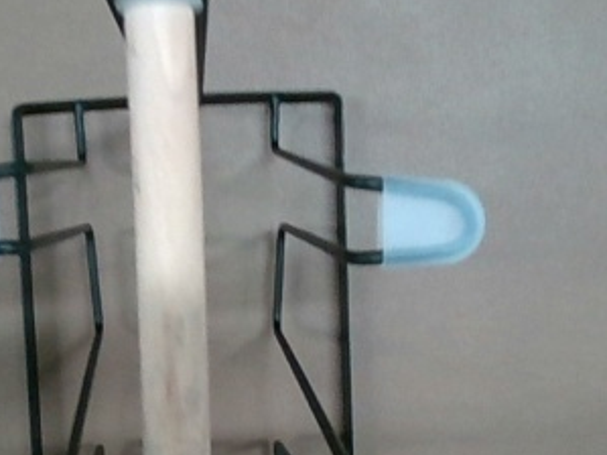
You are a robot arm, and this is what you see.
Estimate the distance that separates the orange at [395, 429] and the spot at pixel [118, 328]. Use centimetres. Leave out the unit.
no orange visible

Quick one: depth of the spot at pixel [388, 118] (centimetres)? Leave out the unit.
32.9

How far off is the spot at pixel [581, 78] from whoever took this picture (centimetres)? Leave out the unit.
33.8

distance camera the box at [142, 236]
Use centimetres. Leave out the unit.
not in frame

